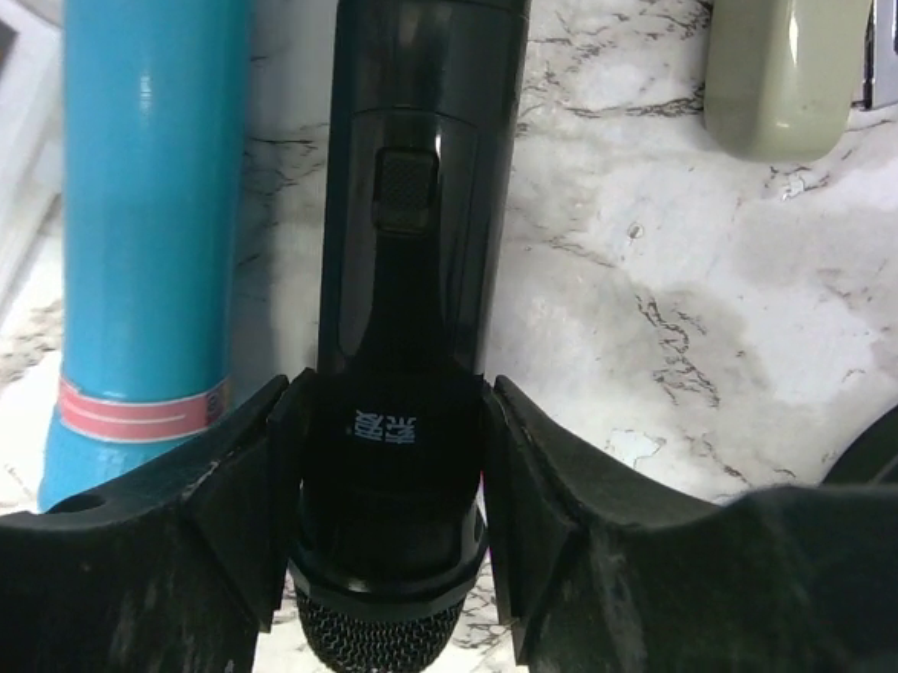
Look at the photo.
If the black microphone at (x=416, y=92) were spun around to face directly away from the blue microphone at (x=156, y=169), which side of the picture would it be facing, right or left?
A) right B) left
A
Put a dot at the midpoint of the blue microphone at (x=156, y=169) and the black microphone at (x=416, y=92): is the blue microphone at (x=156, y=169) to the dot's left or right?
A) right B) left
B
